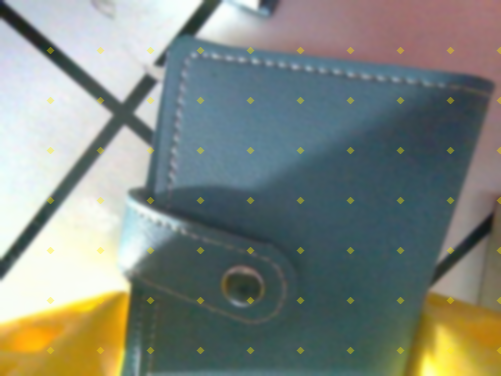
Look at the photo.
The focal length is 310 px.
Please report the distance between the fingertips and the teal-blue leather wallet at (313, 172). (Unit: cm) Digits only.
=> 5.1
